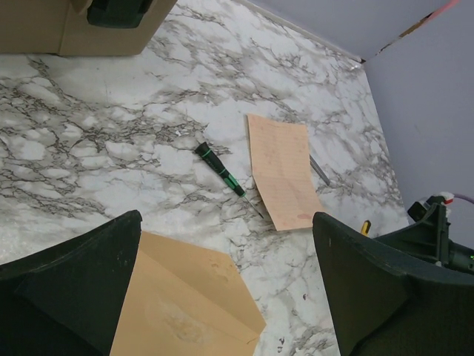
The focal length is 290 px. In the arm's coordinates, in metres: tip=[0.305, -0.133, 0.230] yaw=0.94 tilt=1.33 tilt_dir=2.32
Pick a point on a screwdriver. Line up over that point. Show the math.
Screwdriver: at (204, 152)
Where the gripper would land: (110, 261)
Error right in the image ≈ 0.097 m
Error up in the image ≈ 0.154 m
Image right, in the arm's axes = (cos(yaw), sin(yaw)) = (cos(0.94), sin(0.94)) = (0.590, 0.808)
Image up, in the arm's axes = (-sin(yaw), cos(yaw)) = (-0.808, 0.590)
Move = error right · image right + error up · image up = 0.097 · (0.590, 0.808) + 0.154 · (-0.808, 0.590) = (-0.067, 0.169) m
Goal = tip + move = (0.305, -0.133) + (-0.067, 0.169) = (0.238, 0.036) m
Length of the move = √((-0.067)² + 0.169²) = 0.182 m
Lined up already (within 0.02 m)? 0.182 ≥ 0.02, so no
